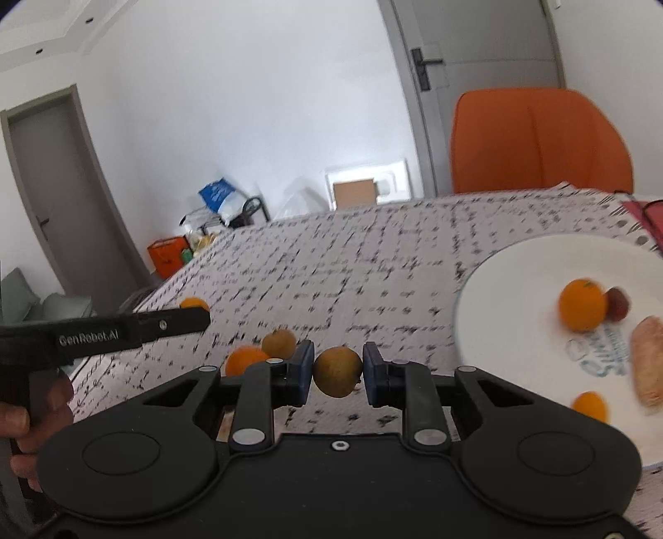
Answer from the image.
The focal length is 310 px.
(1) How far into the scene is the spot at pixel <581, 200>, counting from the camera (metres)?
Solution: It's about 0.316 m away.
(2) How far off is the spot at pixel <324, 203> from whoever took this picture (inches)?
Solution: I'd estimate 71.7 in.
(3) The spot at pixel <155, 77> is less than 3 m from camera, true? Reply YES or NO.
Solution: YES
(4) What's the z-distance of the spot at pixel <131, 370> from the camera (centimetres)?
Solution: It's 26.8 cm away.
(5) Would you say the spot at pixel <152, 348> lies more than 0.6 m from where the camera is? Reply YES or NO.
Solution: NO
